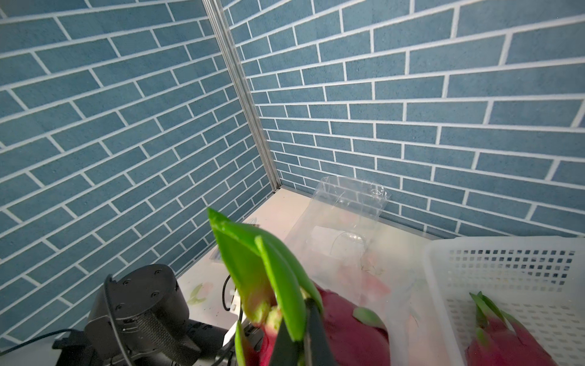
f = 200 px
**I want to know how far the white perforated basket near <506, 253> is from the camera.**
about 34.1 cm

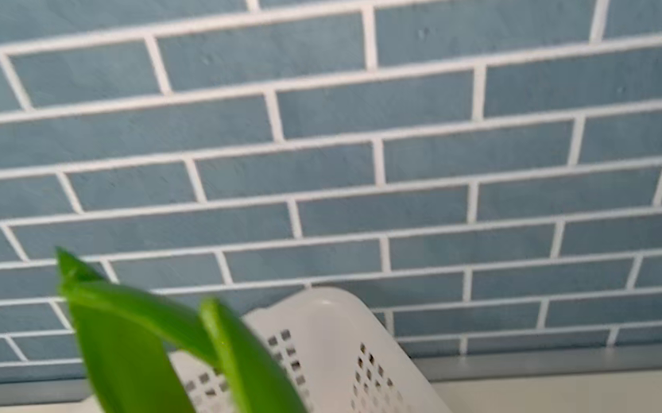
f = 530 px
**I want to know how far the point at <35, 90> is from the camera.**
about 32.9 cm

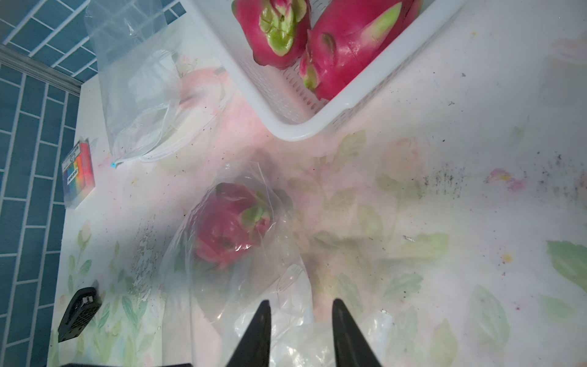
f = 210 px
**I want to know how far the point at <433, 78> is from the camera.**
about 24.1 cm

